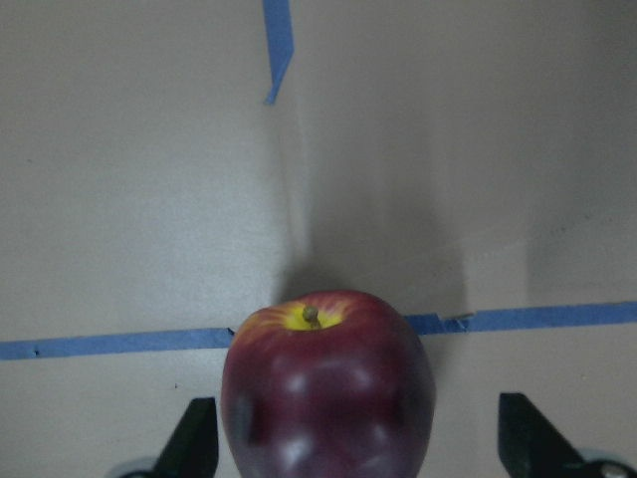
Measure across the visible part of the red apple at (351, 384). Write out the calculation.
Physical span ≈ 7.6 cm
Edges: (222, 384), (433, 384)
Span in the image = 433 − 222 = 211 px
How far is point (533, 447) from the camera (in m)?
0.120
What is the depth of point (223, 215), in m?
0.196
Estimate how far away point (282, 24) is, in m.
0.174
